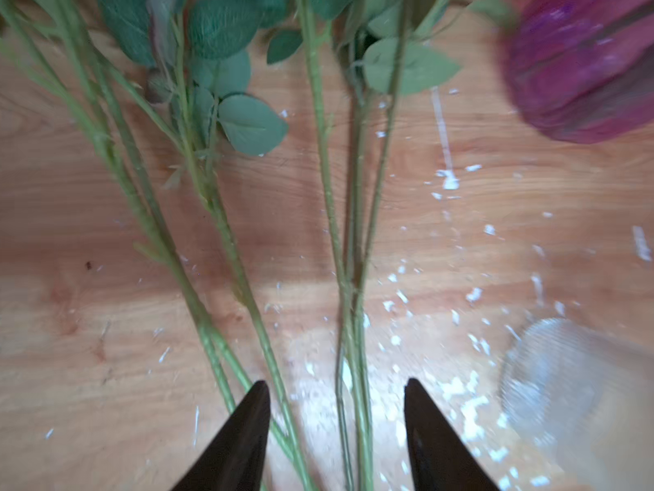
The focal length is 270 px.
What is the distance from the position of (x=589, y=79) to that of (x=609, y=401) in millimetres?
166

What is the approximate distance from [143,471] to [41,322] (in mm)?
96

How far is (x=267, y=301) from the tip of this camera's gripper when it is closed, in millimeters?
87

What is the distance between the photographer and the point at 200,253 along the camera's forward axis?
167 millimetres

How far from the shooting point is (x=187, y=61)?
0.14 metres

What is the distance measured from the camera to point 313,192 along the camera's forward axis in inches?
6.93

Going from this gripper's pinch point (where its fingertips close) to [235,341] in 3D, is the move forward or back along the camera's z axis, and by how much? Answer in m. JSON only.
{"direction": "forward", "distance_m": 0.074}

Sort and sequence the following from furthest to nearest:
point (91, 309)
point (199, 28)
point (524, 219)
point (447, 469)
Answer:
point (524, 219) → point (91, 309) → point (199, 28) → point (447, 469)

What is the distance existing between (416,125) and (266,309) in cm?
15.2

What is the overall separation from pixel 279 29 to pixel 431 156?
12.5 cm

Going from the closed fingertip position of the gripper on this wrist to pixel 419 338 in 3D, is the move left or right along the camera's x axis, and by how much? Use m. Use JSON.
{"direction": "right", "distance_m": 0.061}

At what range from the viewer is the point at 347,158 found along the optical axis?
17.9 centimetres

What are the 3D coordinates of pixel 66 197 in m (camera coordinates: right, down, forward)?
(-0.145, -0.025, 0.157)

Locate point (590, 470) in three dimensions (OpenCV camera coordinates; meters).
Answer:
(0.146, 0.117, 0.152)

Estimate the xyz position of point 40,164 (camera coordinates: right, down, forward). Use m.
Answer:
(-0.157, -0.042, 0.155)

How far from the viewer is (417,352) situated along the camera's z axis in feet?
0.61

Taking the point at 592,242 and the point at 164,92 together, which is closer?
the point at 164,92

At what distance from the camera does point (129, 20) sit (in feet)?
0.42

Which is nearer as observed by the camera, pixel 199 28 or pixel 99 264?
pixel 199 28

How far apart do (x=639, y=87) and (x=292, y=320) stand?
0.23 meters

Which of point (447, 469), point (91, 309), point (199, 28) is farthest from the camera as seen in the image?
point (91, 309)

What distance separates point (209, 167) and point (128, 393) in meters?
0.13

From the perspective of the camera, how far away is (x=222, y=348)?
167 mm

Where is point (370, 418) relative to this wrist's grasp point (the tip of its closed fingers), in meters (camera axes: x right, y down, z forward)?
(0.026, 0.057, 0.086)

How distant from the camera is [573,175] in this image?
0.20 meters

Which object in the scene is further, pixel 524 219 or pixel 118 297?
pixel 524 219

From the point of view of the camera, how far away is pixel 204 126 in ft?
0.49
